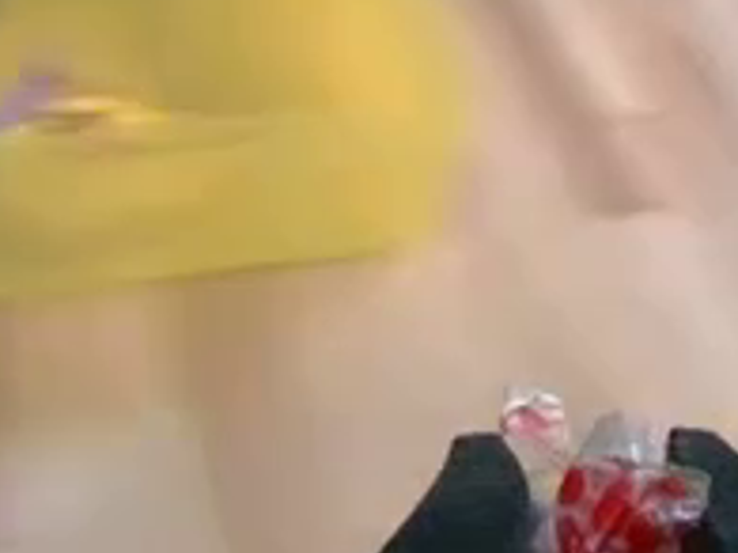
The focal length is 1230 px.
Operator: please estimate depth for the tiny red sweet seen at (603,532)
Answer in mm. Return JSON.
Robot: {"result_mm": 92}
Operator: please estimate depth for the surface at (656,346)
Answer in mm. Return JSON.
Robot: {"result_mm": 382}
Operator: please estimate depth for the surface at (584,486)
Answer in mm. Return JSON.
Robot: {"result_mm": 94}
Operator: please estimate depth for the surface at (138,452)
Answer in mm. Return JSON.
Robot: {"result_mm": 349}
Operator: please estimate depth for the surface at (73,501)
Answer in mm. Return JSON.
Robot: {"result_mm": 337}
